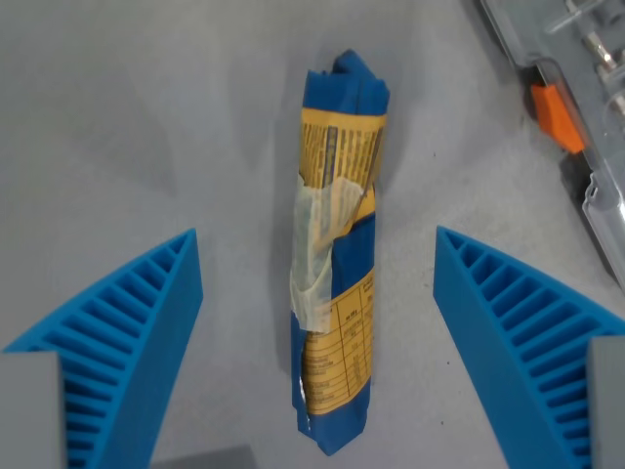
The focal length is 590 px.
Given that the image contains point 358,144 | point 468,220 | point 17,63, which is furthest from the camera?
point 468,220

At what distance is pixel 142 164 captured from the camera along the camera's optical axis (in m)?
0.229

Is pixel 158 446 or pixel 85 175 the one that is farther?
pixel 158 446

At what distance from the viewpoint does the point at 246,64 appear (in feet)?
0.705

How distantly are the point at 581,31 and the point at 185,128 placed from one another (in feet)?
0.464

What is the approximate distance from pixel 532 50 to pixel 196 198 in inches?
5.24

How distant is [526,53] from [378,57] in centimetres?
5.1

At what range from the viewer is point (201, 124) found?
0.732 feet

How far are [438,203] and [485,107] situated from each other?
41mm

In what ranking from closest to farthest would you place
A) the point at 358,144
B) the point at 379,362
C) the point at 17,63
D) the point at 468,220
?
the point at 358,144 < the point at 17,63 < the point at 468,220 < the point at 379,362

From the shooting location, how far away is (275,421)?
277mm

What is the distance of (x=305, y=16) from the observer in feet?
0.684

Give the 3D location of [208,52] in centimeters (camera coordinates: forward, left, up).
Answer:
(21.3, 3.9, 6.8)

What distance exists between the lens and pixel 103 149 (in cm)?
22.6

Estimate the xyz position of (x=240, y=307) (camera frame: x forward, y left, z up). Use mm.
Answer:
(254, 32, -29)

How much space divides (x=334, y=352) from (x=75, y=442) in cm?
14.3

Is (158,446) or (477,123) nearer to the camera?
(477,123)

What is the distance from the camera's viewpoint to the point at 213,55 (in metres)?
0.213

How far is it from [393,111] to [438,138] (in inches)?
0.82

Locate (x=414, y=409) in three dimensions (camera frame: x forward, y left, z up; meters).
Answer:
(0.277, -0.046, -0.079)

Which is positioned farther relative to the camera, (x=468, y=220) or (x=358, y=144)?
(x=468, y=220)

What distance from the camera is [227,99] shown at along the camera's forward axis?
8.64 inches

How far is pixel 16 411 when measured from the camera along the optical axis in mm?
85
